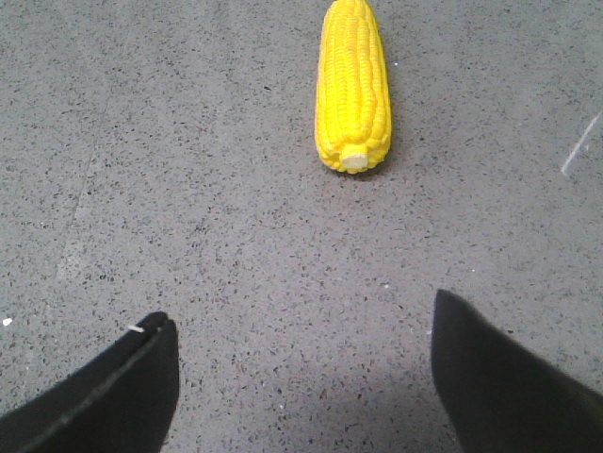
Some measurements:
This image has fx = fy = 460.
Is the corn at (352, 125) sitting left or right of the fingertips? Right.
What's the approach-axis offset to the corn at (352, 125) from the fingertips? Approx. 7.5 in.
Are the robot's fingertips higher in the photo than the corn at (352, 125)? No.
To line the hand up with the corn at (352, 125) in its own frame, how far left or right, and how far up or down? Right: 1.1 in, up: 0.9 in.
